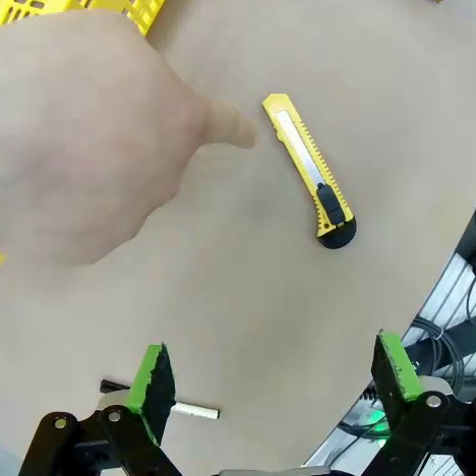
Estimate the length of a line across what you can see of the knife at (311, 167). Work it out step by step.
Real size: about 14.4 cm
Edges: (281, 93), (343, 246)
Apparent size = sqrt((343 - 281)^2 + (246 - 93)^2) = 165 px
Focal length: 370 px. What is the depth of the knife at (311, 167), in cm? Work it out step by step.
Distance = focal length * real size / apparent size = 370 * 14.4 / 165 = 32.3 cm
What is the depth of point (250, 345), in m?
0.36
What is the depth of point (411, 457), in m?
0.07
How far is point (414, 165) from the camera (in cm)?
31.6
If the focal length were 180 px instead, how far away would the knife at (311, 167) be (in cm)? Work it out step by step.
Distance = focal length * real size / apparent size = 180 * 14.4 / 165 = 15.7 cm
